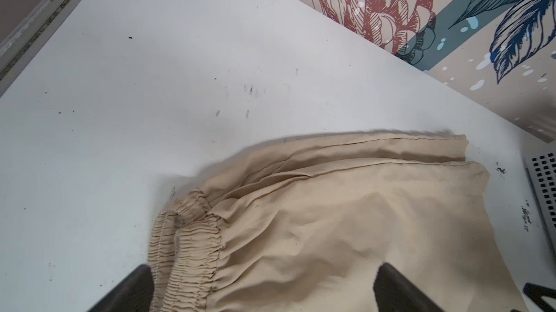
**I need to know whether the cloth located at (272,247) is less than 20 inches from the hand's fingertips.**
Yes

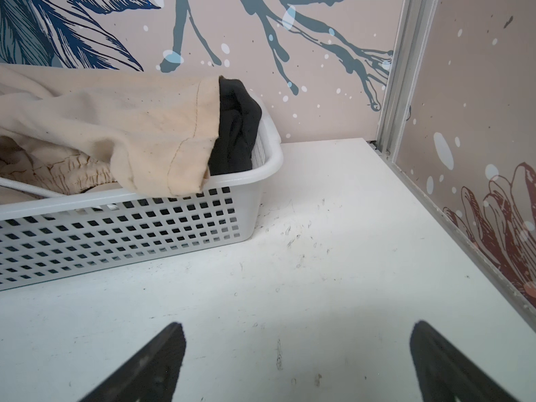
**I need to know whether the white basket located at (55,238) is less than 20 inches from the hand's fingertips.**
Yes

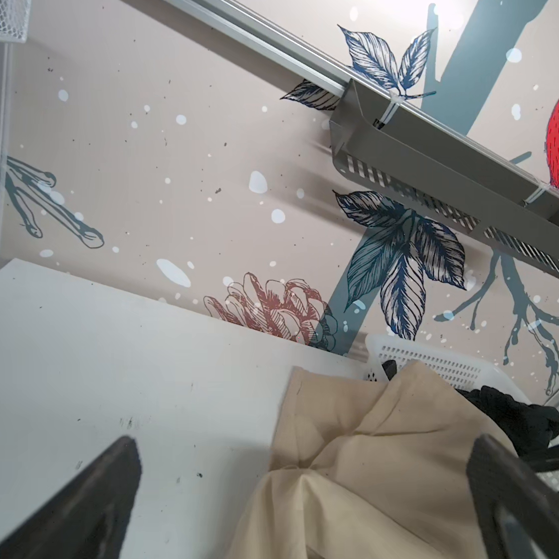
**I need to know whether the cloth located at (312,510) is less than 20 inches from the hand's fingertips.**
Yes

